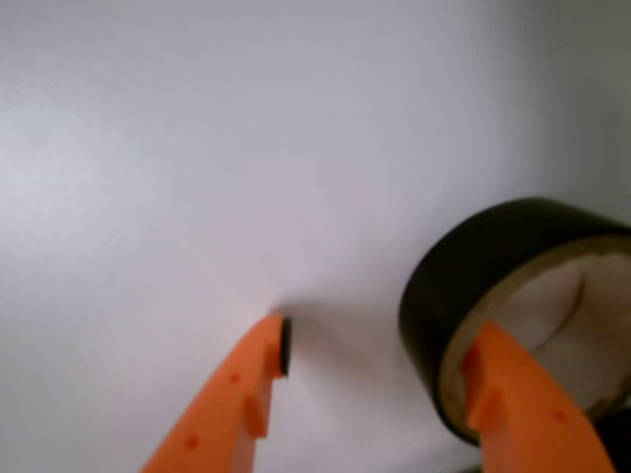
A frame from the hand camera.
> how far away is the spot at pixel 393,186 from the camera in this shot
~104 mm
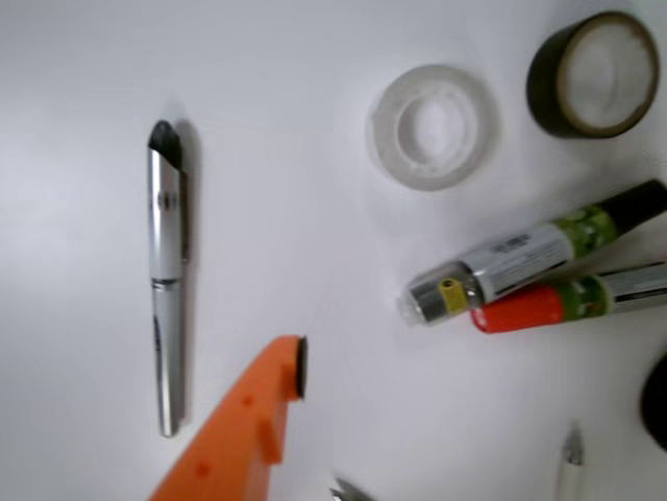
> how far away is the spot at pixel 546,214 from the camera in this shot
~174 mm
